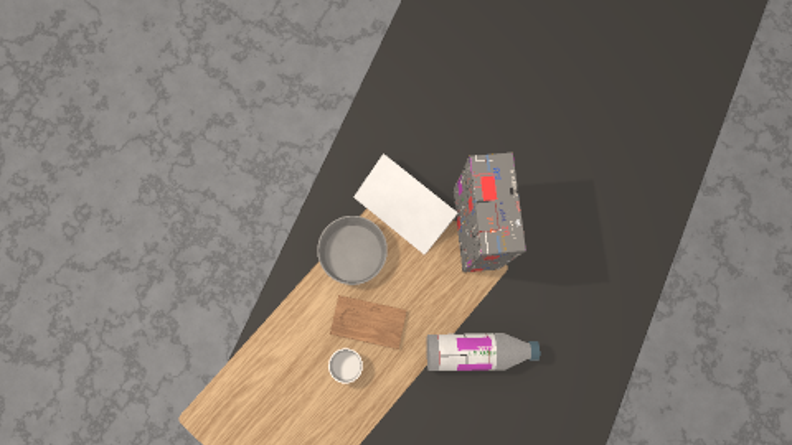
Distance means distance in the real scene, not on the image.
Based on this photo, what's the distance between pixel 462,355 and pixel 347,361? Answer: 185 millimetres
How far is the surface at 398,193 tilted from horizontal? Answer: 36 deg
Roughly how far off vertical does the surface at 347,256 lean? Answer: 90 deg
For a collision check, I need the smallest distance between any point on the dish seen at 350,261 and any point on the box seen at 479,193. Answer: 120 millimetres
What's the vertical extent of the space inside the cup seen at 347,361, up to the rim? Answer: 35 millimetres
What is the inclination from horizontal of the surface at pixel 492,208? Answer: 0 deg
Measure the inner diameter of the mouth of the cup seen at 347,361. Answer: 49 millimetres
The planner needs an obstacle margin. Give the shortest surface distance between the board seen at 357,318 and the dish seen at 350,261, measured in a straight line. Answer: 21 millimetres
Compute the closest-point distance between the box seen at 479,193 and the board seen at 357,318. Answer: 110 millimetres
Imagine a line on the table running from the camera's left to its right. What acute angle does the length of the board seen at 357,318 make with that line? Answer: 12 deg
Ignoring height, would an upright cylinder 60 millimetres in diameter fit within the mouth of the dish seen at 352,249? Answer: yes
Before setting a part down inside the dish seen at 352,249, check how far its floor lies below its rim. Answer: 35 millimetres
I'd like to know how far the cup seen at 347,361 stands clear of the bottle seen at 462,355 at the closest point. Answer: 102 millimetres
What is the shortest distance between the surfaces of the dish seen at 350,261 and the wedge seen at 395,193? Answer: 25 millimetres
